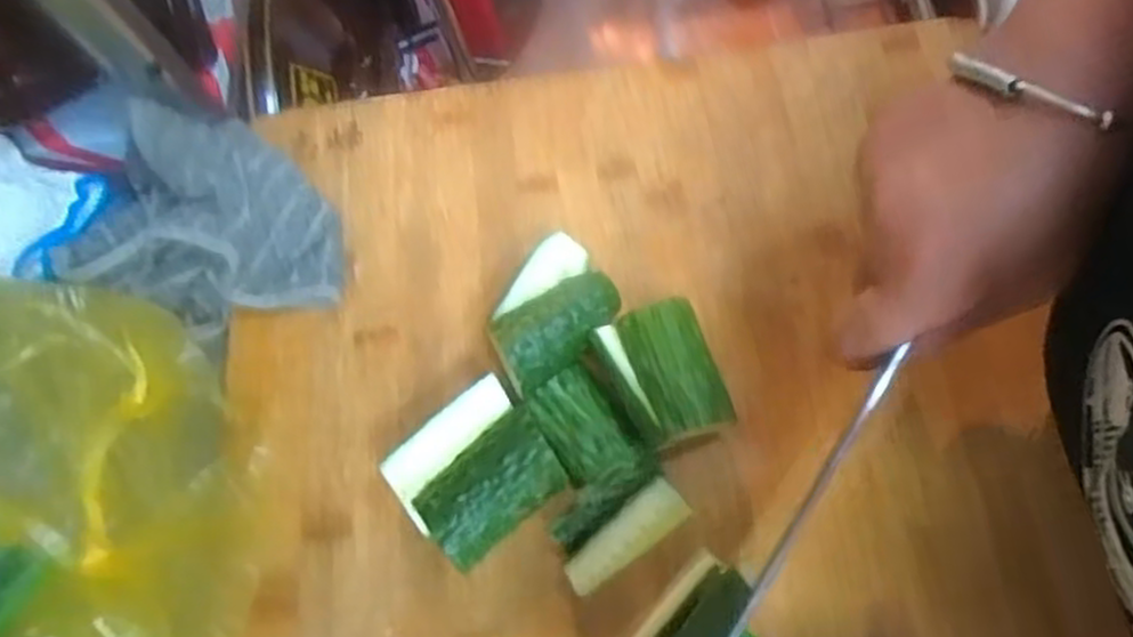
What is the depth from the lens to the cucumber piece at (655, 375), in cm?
36.8
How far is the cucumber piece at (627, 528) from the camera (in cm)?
35.3
